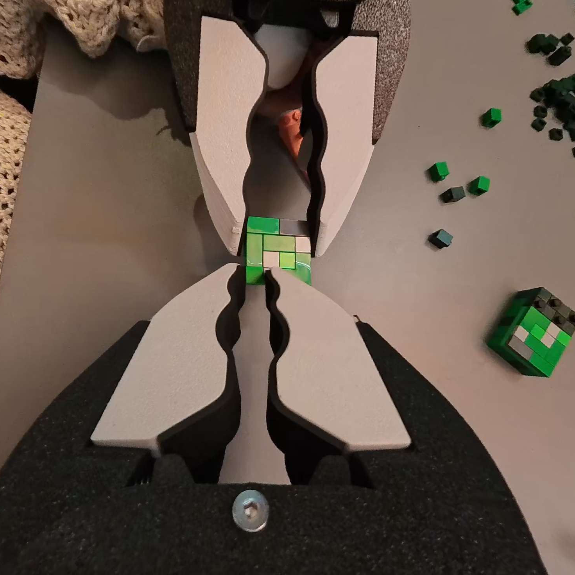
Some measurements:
> I need to know which is nearer the camera, pixel [273, 147] or pixel [22, 245].
Pixel [22, 245]
> Between pixel [125, 152] and pixel [69, 323], which is further from where the shot was taken?
Pixel [125, 152]
> I'd like to know the distance between pixel [260, 391] and pixel [265, 108].
~168 mm
> Checking: how far is pixel [265, 108] from my camera right now?
~187 mm
> From the camera's point of view, is pixel [260, 391] more than 460 mm away? Write 1 for yes and 0 for no.
0
